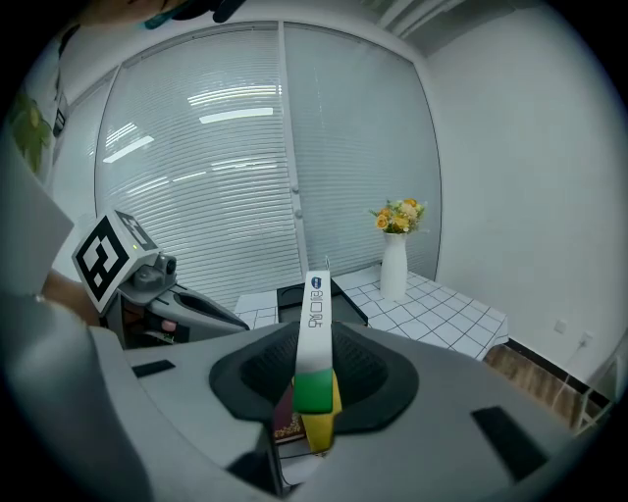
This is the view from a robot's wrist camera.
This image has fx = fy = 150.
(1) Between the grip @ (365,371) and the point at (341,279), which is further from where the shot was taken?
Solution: The point at (341,279)
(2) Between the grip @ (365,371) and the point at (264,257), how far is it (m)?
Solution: 0.63 meters
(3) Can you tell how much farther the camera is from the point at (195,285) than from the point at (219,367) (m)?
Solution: 0.53 meters
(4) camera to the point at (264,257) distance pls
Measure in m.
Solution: 0.64 meters
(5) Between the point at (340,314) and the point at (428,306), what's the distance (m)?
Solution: 0.31 meters
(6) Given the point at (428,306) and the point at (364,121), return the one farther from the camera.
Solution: The point at (364,121)
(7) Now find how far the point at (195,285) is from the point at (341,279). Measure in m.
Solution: 0.69 meters
